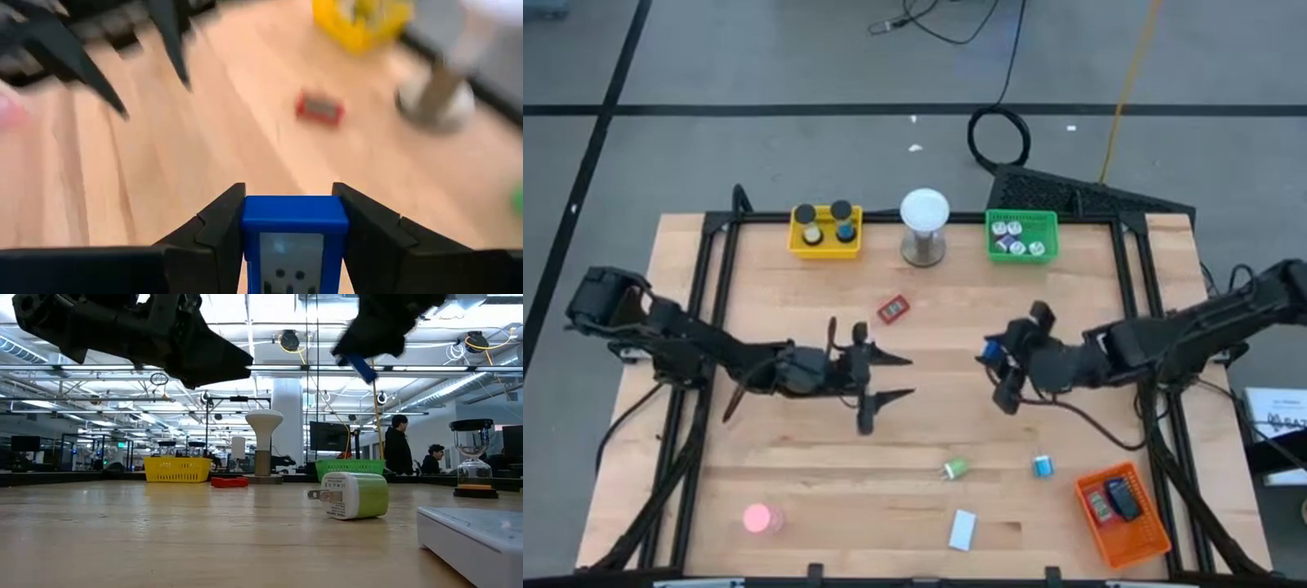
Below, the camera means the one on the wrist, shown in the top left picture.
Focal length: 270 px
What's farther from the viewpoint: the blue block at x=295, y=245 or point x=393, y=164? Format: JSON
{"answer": "point x=393, y=164"}
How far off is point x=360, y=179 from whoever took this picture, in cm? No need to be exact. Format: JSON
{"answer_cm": 32}
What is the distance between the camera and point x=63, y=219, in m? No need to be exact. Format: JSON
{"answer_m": 0.30}
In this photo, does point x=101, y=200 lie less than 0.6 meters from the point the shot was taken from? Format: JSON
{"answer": true}
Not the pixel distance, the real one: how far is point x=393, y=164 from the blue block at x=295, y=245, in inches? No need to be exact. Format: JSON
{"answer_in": 11}
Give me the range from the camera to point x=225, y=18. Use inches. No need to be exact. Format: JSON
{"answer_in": 21}
